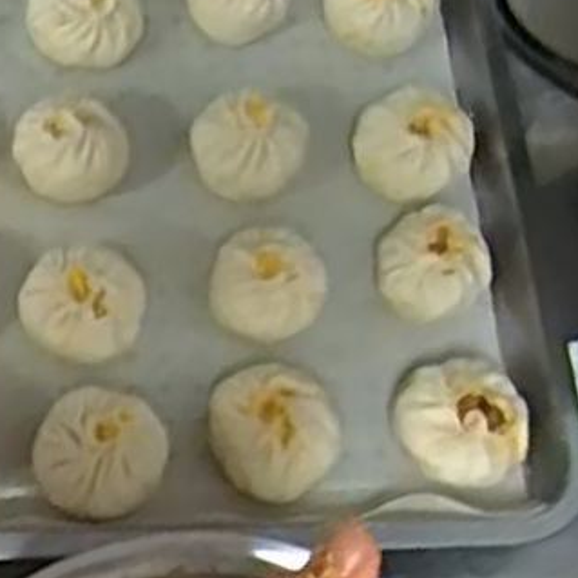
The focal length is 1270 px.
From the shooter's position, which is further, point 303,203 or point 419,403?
point 303,203

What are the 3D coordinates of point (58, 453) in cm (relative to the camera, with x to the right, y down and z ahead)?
(-10.7, 7.7, 58.7)

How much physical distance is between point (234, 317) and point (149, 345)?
0.050 metres

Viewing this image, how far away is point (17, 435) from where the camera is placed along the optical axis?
63.7cm

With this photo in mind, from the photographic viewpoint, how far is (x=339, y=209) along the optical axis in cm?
72.0

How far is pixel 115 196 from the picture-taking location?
698 millimetres

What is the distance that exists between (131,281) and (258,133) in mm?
108

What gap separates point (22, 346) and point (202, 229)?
0.118 meters

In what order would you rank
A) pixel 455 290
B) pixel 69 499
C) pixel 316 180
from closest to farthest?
pixel 69 499 < pixel 455 290 < pixel 316 180

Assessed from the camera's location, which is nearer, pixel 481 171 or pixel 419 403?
pixel 419 403

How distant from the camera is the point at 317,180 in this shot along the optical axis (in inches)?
28.50

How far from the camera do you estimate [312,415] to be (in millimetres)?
610

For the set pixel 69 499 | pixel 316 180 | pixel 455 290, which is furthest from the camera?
pixel 316 180

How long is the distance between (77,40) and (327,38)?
150 mm

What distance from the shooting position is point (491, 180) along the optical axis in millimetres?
724

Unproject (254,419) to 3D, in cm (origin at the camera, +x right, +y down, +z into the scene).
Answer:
(-1.6, 6.2, 60.3)

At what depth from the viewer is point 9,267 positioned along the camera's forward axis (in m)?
0.671

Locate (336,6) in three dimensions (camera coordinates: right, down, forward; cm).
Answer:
(2.7, -16.3, 73.3)

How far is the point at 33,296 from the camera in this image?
0.626 meters

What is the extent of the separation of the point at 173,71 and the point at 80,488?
27.2 cm

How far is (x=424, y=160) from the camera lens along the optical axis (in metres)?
0.687

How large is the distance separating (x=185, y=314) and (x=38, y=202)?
0.105 metres
